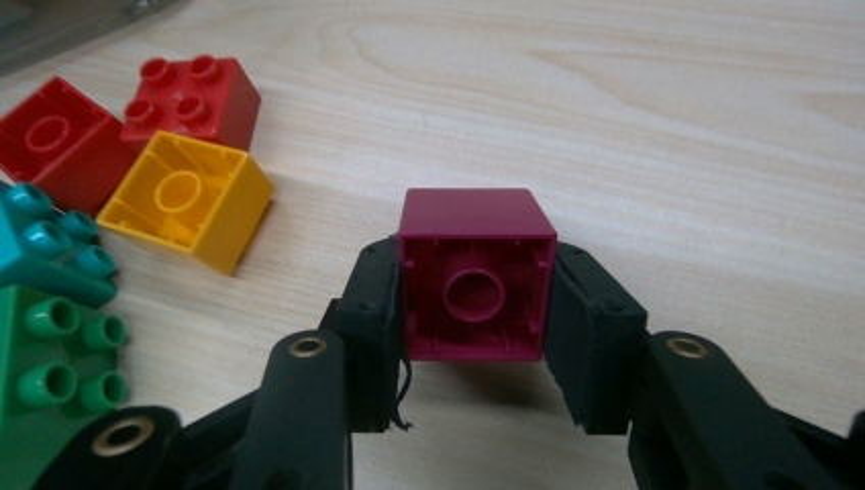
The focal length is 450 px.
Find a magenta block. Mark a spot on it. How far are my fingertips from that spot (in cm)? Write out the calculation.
Where the fingertips would meet: pixel (466, 270), depth ≈ 11.2 cm
Magenta block: pixel (476, 239), depth ≈ 8.8 cm
Forward = object depth − fingertip depth = 8.8 − 11.2 = -2.4 cm
Right of the fingertips ≈ 0.0 cm
Down from the fingertips ≈ -0.7 cm
Distance = √(forward² + right² + down²) = √((-2.4)² + 0.0² + (-0.7)²) = 2.5 cm
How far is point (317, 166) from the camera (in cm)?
14.7
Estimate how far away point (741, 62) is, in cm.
14.9
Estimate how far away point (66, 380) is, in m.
0.10
